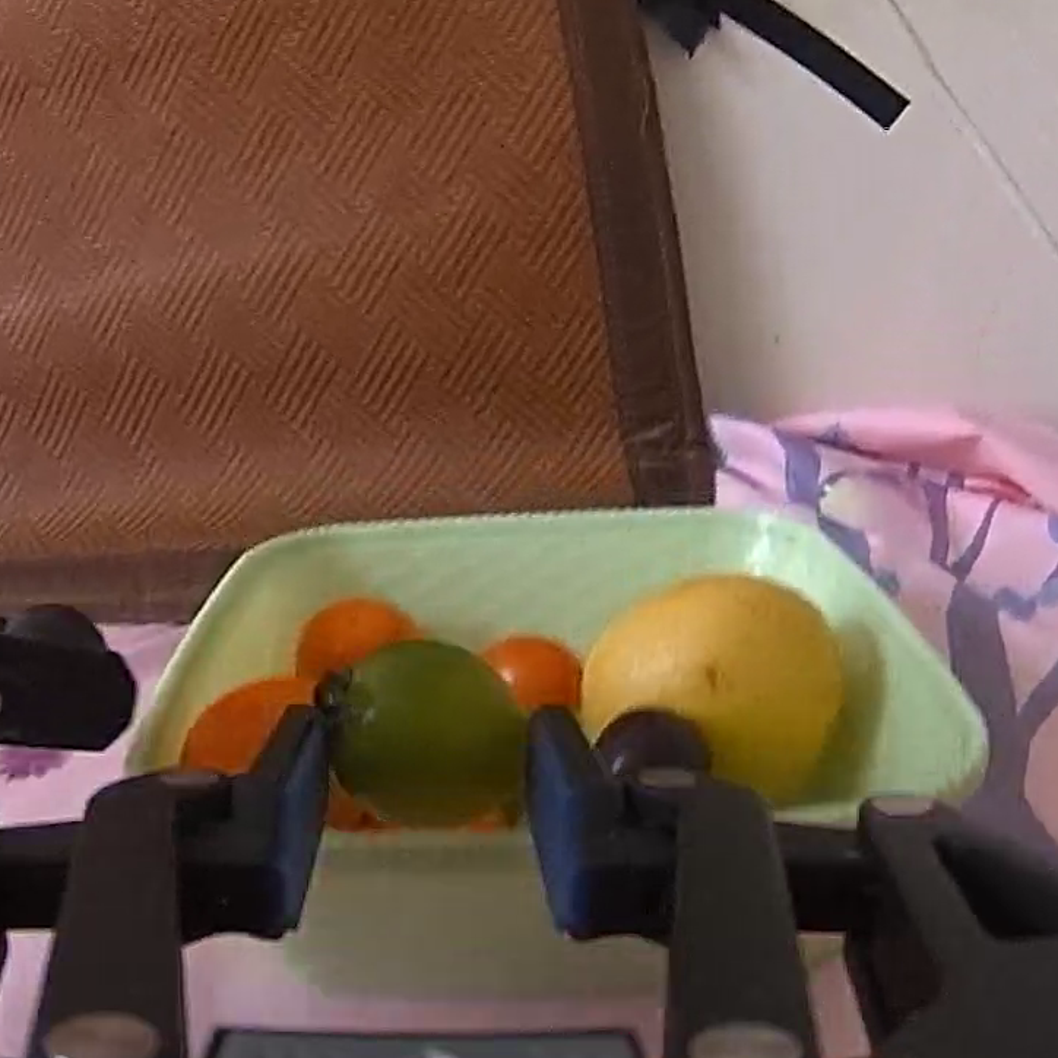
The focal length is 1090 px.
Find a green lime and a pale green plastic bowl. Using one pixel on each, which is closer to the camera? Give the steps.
Green lime: pixel (427, 725), depth ≈ 13.2 cm
Pale green plastic bowl: pixel (411, 916), depth ≈ 18.7 cm
Comparison: 13.2 < 18.7
Closer: green lime
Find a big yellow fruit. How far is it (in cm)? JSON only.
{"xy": [743, 659], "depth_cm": 22.6}
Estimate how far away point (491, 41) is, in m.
0.420
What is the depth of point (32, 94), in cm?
44.8
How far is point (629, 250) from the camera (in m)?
0.434
